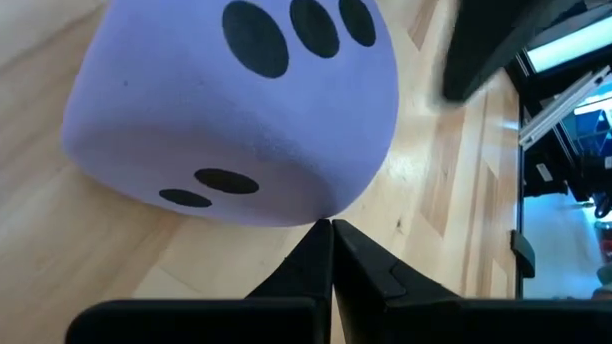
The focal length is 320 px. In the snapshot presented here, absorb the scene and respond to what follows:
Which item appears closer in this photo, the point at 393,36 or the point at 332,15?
the point at 332,15

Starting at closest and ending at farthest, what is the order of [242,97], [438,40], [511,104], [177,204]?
1. [242,97]
2. [177,204]
3. [438,40]
4. [511,104]

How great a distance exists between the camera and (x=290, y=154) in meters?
0.074

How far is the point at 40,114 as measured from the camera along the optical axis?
0.346 feet

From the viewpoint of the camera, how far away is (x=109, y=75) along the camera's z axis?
0.208 ft

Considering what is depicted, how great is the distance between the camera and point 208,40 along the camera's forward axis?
6.1 cm

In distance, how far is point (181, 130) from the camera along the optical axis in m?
0.067

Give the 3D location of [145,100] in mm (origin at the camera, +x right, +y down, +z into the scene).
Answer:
(-31, -14, 63)

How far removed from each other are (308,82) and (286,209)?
0.042 metres

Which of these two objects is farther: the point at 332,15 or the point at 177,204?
the point at 177,204

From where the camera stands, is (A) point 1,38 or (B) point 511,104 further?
(B) point 511,104

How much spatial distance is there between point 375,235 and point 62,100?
0.559 ft

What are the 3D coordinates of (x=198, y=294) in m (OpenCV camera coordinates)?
(-0.042, 0.048, 0.124)

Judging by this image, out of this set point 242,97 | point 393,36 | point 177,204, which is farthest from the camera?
point 393,36

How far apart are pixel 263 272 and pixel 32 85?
0.110 meters

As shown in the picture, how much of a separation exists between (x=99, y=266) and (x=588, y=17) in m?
0.619

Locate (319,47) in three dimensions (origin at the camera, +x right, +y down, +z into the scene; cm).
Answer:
(0.3, -3.0, 7.9)

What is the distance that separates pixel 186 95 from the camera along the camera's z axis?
0.062 meters

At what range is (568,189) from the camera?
1.966 ft

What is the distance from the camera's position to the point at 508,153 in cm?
41.6

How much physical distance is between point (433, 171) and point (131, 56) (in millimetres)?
254

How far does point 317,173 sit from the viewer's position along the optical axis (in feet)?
0.263

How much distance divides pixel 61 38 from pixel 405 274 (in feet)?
0.448
